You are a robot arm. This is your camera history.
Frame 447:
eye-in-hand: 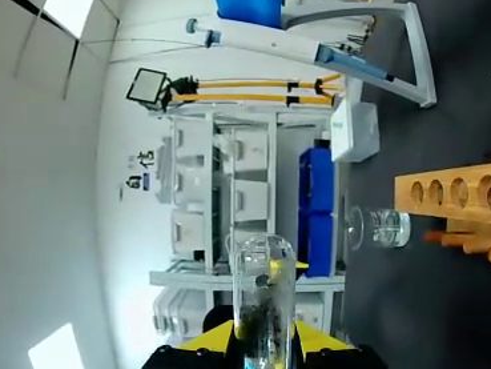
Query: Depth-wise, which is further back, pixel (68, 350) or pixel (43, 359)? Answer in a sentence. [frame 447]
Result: Seen from the camera, of pixel (68, 350) and pixel (43, 359) the further one is pixel (68, 350).
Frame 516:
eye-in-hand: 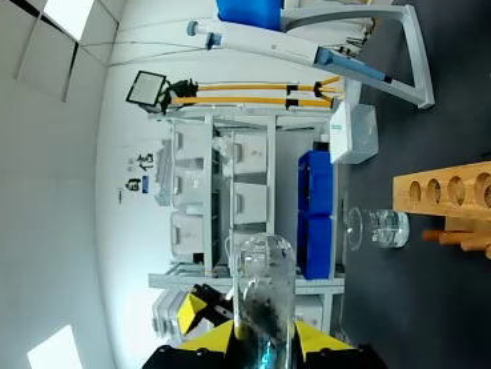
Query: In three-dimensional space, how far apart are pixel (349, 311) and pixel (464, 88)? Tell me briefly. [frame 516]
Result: The distance of pixel (349, 311) from pixel (464, 88) is about 0.56 metres.
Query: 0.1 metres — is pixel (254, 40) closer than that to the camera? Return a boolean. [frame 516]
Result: False
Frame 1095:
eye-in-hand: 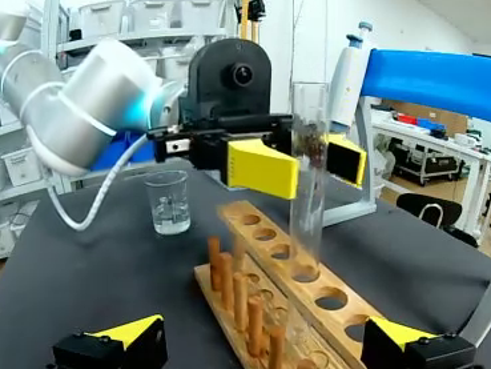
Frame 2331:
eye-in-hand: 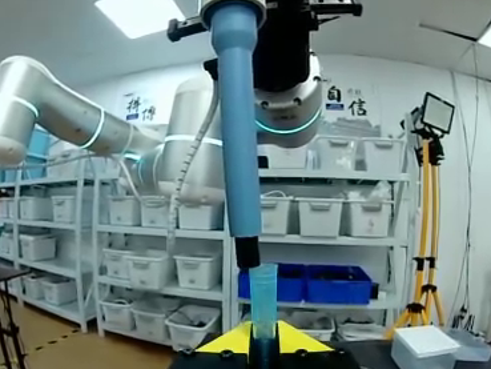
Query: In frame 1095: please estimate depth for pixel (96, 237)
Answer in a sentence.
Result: Relative to the camera, pixel (96, 237) sits at a depth of 0.40 metres.
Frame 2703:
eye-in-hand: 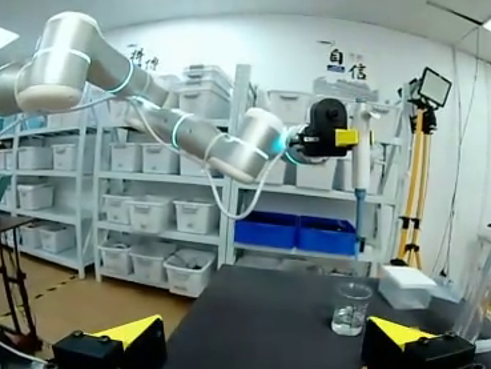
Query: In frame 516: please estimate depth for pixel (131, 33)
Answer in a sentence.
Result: The distance from the camera to pixel (131, 33) comes out to 2.59 metres.
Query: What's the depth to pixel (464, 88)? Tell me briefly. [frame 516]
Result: Pixel (464, 88) appears at a camera distance of 0.23 metres.
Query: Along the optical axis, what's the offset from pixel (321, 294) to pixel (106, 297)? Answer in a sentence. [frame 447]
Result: Subtracting the depth of pixel (321, 294) from that of pixel (106, 297) gives 0.58 metres.
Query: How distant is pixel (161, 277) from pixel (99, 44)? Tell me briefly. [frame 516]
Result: The distance of pixel (99, 44) from pixel (161, 277) is about 2.34 metres.
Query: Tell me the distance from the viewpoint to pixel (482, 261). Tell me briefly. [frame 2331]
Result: Looking through the camera, pixel (482, 261) is about 1.83 metres away.
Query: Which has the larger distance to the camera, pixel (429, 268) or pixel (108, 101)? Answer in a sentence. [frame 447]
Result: Between pixel (429, 268) and pixel (108, 101), the one lying at greater depth is pixel (108, 101).
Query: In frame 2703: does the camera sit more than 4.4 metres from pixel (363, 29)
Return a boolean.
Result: False
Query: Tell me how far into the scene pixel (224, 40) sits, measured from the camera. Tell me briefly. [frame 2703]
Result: The depth of pixel (224, 40) is 2.48 metres.
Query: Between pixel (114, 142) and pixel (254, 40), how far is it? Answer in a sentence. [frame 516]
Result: The direct distance between pixel (254, 40) and pixel (114, 142) works out to 2.59 metres.
